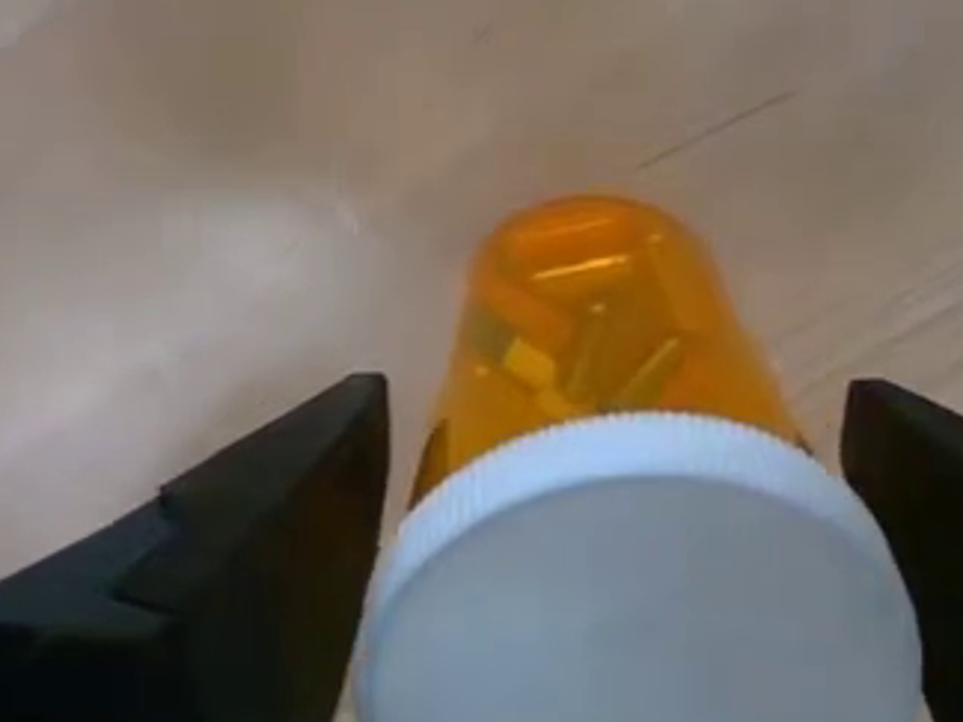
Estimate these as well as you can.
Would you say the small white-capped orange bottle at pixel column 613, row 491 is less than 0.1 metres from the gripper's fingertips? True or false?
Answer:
True.
